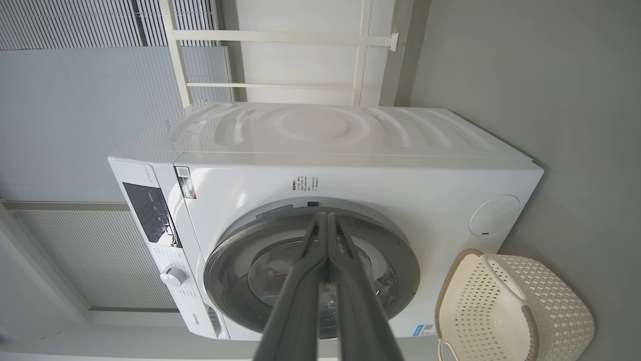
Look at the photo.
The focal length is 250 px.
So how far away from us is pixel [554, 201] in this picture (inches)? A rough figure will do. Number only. 16
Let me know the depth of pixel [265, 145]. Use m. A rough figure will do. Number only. 0.45
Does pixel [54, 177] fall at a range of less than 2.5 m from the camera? yes
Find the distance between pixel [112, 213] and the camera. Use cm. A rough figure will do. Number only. 136
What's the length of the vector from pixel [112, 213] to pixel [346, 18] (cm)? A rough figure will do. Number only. 160
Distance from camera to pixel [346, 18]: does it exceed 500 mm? yes
